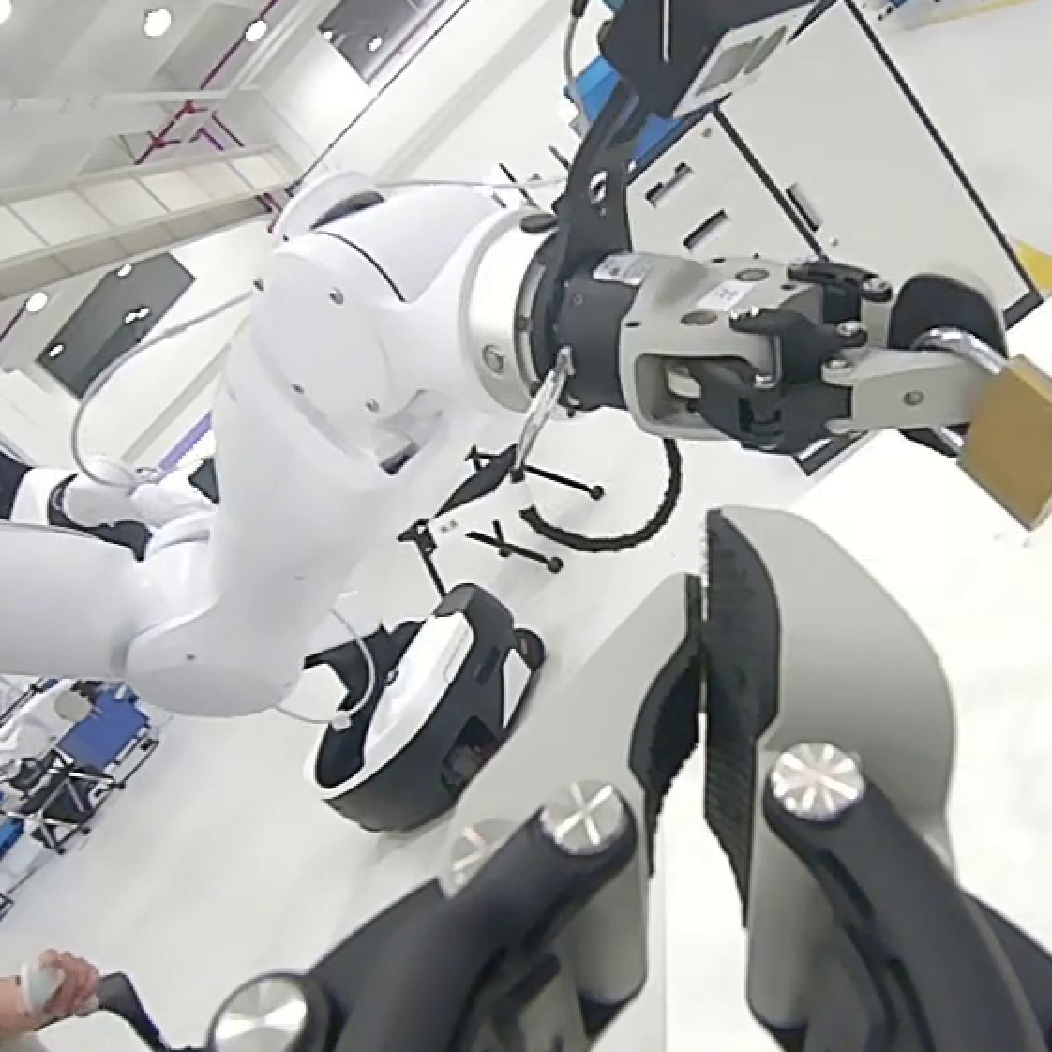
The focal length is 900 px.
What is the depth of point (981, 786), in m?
0.39
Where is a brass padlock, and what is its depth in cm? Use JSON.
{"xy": [1030, 432], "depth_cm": 26.6}
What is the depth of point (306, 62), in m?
6.70
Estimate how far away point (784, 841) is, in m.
0.10
